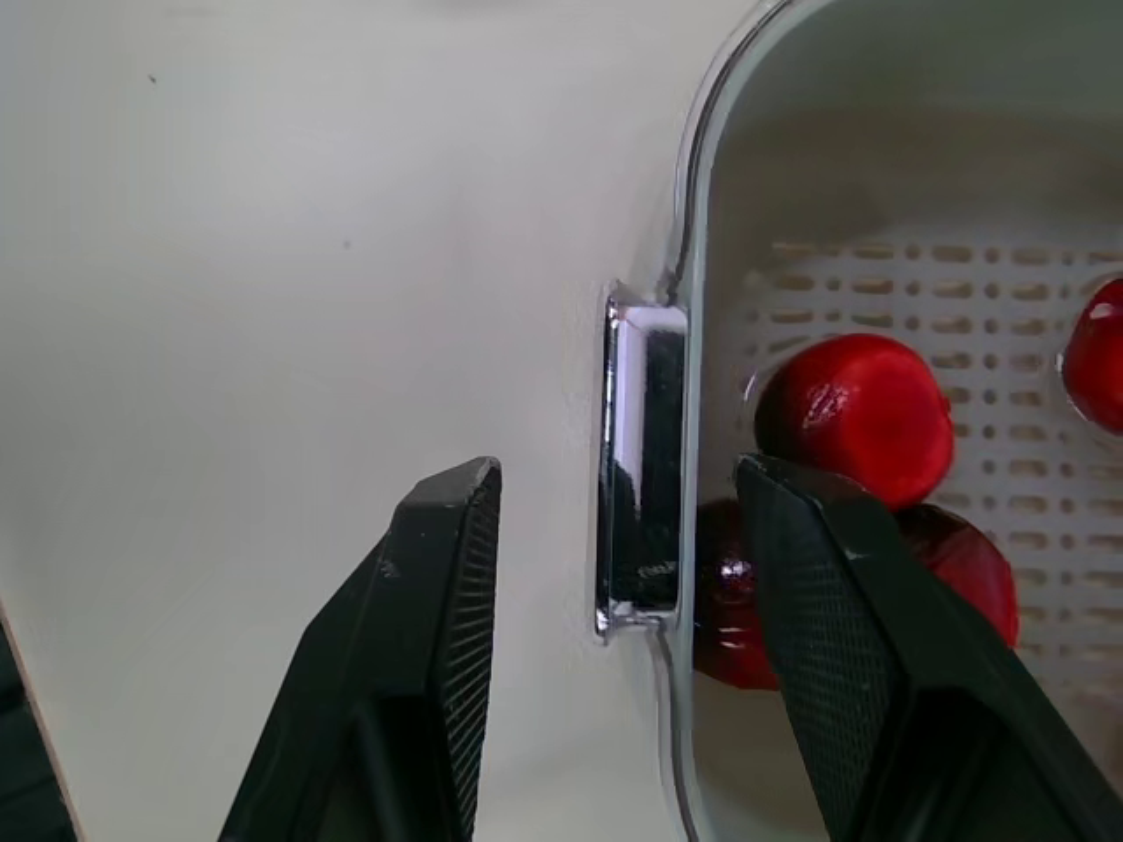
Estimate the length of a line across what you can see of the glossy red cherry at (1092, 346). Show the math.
True size ~ 2.5 cm
Endpoints: (1092, 299), (1092, 421)
Apparent size = 421 - 299 = 122 px
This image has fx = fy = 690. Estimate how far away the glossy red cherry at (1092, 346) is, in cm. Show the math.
Depth = focal length * true size / apparent size = 690 * 2.5 / 122 = 14.1 cm
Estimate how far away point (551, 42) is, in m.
0.161
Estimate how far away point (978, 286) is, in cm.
15.2
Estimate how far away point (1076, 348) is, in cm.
14.0
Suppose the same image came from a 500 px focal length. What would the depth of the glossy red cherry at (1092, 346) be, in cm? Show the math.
Depth = focal length * true size / apparent size = 500 * 2.5 / 122 = 10.2 cm
